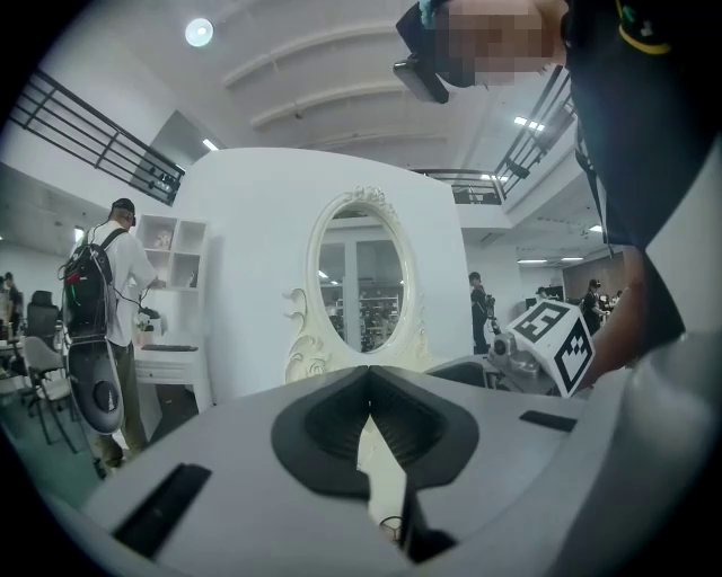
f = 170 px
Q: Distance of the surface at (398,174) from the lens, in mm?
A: 1228 millimetres
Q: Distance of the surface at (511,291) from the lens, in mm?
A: 3626 millimetres
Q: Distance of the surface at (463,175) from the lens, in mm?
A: 2986 millimetres
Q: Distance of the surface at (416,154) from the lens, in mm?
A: 4526 millimetres
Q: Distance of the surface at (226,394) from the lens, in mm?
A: 1219 millimetres
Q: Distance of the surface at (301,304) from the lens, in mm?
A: 443 millimetres
